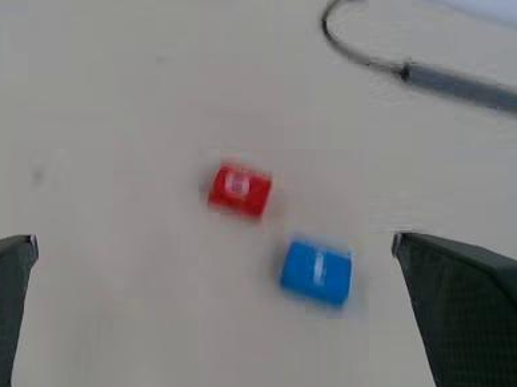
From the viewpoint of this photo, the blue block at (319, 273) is 26.3 cm away.
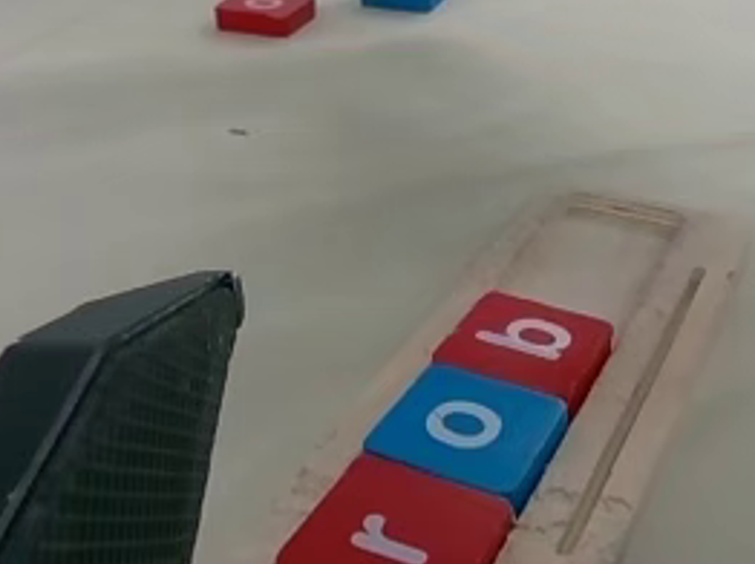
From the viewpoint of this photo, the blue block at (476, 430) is 24.3 cm away.
